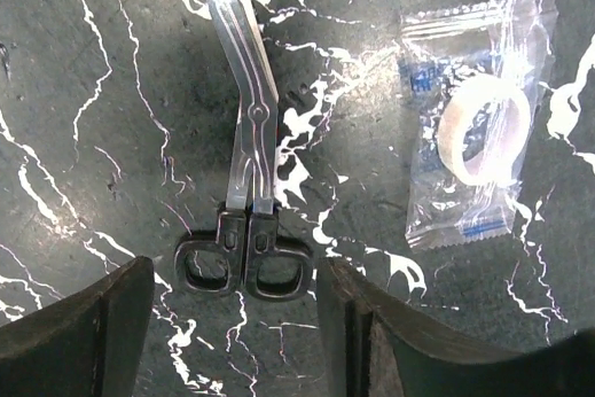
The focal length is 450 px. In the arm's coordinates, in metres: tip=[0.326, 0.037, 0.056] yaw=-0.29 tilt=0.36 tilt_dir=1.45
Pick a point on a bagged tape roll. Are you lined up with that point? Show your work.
Bagged tape roll: at (491, 165)
Spot straight below the gripper: (243, 200)
Gap right in the picture ≈ 0.091 m
Gap up in the picture ≈ 0.024 m
Picture right, in the arm's axes = (cos(yaw), sin(yaw)) = (cos(-0.29), sin(-0.29)) = (0.958, -0.286)
Picture up, in the arm's axes = (-sin(yaw), cos(yaw)) = (0.286, 0.958)
Move = gap right × picture right + gap up × picture up = 0.091 × (0.958, -0.286) + 0.024 × (0.286, 0.958) = (0.094, -0.003) m
New position = tip + move = (0.326, 0.037) + (0.094, -0.003) = (0.420, 0.034) m
Length of the move = √(0.094² + (-0.003)²) = 0.094 m
Lined up (within 0.02 m)? 0.094 ≥ 0.02, so no
